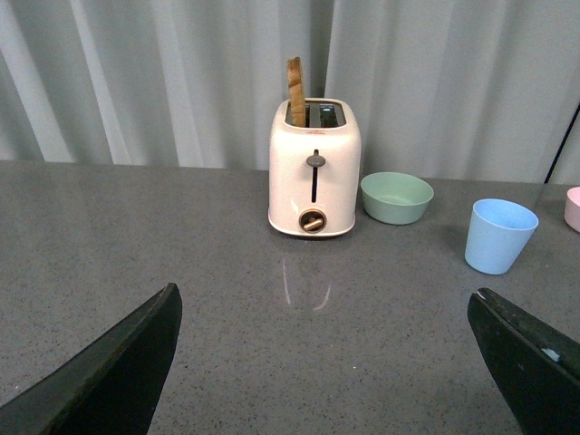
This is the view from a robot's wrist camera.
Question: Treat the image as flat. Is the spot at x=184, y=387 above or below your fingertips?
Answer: below

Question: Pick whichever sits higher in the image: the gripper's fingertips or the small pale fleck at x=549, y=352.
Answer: the gripper's fingertips

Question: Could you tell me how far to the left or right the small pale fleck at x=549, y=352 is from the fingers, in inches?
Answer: right by 1.7 inches

